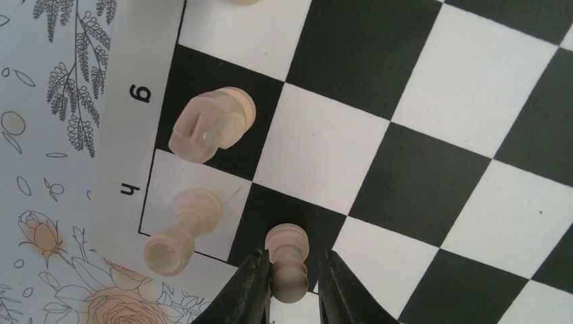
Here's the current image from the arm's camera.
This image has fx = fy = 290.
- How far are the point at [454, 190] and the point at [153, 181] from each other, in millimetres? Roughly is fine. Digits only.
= 109
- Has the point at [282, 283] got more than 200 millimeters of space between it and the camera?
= No
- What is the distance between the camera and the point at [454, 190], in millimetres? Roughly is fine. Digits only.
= 102
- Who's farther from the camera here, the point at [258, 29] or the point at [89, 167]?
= point at [89, 167]
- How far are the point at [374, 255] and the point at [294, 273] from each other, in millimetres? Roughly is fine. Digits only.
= 41
